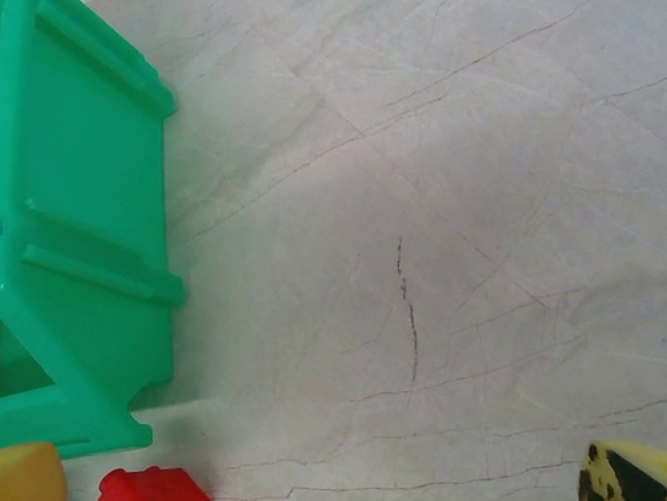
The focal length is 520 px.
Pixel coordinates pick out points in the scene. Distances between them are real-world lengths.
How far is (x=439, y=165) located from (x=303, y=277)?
59 mm

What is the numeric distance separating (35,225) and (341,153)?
4.05 inches

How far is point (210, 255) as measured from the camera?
20.1 centimetres

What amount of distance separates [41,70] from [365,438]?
15.5 cm

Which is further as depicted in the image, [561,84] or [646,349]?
[561,84]

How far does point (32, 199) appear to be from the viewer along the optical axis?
0.467 feet

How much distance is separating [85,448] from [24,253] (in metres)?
0.067

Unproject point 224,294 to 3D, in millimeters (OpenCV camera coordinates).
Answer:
(-41, 17, 193)

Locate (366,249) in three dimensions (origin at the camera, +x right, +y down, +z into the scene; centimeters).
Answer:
(1.1, 0.0, 17.4)

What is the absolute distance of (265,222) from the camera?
0.195 metres

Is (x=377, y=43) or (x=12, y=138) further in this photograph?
(x=377, y=43)

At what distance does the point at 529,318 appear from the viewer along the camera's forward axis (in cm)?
14.7

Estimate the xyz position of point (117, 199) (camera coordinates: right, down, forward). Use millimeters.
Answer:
(-78, -18, 186)

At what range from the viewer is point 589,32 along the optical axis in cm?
16.5

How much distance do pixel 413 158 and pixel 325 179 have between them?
0.032 m

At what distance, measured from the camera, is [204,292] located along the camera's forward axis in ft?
0.648

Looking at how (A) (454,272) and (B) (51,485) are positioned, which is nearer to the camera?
(B) (51,485)

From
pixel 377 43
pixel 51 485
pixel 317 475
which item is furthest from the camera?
pixel 377 43

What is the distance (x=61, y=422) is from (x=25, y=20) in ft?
0.419

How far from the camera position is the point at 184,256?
0.207 m

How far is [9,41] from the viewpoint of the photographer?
6.28 inches

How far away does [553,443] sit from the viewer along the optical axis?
0.442 ft

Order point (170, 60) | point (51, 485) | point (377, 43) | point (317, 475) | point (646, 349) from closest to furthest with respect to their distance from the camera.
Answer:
point (51, 485)
point (646, 349)
point (317, 475)
point (377, 43)
point (170, 60)
